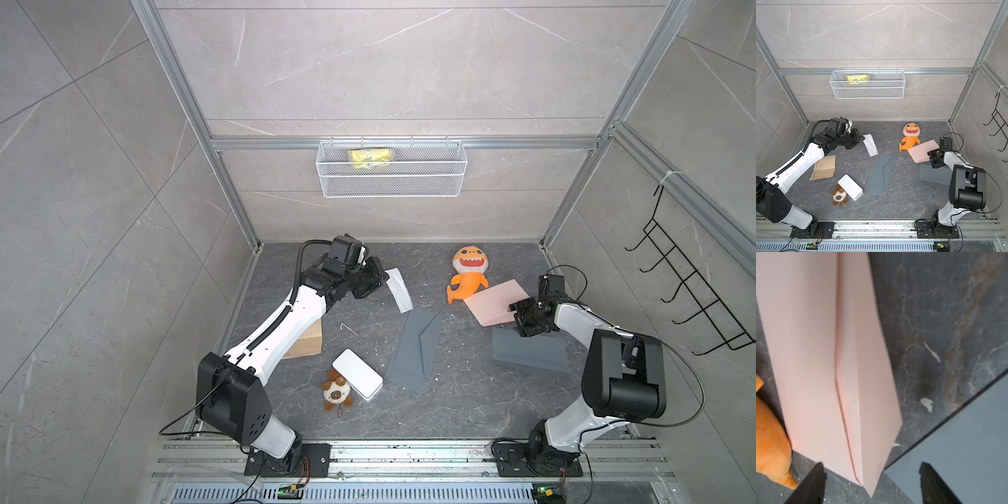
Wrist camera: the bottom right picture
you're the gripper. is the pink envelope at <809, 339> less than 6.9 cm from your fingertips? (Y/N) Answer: N
